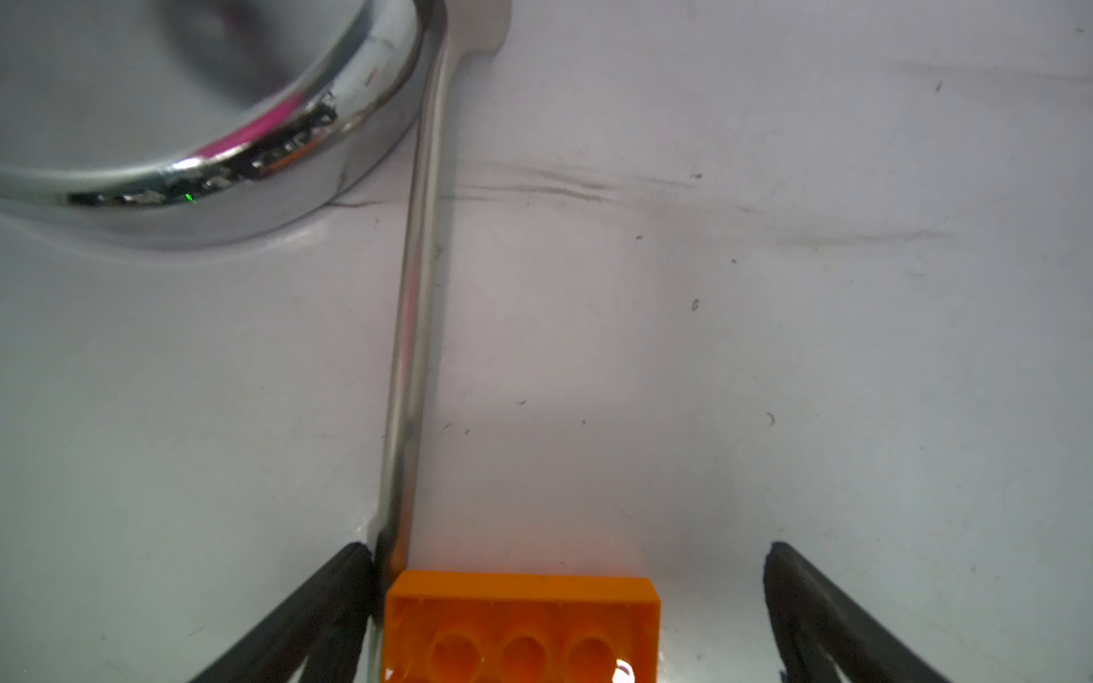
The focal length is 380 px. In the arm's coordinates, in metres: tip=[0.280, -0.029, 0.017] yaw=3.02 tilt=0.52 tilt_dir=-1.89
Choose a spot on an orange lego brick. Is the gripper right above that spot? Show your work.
Orange lego brick: at (468, 627)
Where the gripper would land: (563, 546)
Offset right in the picture ≈ -0.022 m
Offset up in the picture ≈ -0.009 m
Picture right, in the arm's axes = (cos(yaw), sin(yaw)) = (cos(3.02), sin(3.02)) = (-0.993, 0.121)
Picture up, in the arm's axes = (-sin(yaw), cos(yaw)) = (-0.121, -0.993)
Move = offset right × picture right + offset up × picture up = -0.022 × (-0.993, 0.121) + (-0.009) × (-0.121, -0.993) = (0.023, 0.006) m
Goal = tip + move = (0.280, -0.029) + (0.023, 0.006) = (0.303, -0.023) m
Distance to move = √(0.023² + 0.006²) = 0.024 m
Lined up (within 0.02 m)? 0.024 ≥ 0.02, so no
